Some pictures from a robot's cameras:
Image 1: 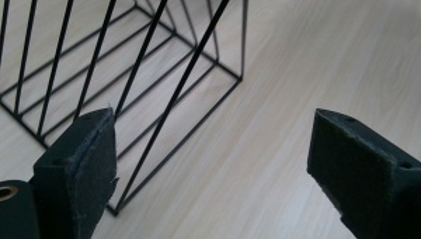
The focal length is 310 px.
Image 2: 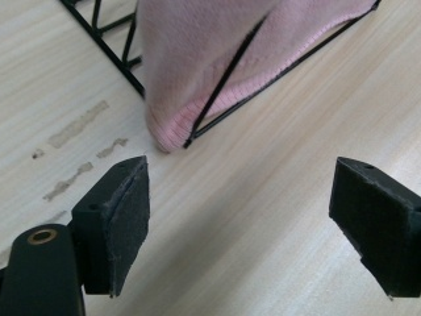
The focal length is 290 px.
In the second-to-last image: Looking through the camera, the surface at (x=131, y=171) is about 10.5 inches away.
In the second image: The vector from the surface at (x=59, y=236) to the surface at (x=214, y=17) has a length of 2.8 inches.
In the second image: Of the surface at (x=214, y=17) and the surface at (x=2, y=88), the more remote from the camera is the surface at (x=2, y=88).
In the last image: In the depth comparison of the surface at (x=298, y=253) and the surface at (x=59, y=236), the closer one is the surface at (x=59, y=236).
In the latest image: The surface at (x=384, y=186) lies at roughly 3.1 inches from the camera.
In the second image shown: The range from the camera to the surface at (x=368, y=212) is 3.2 inches.
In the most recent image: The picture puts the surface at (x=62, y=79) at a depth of 6.9 inches.
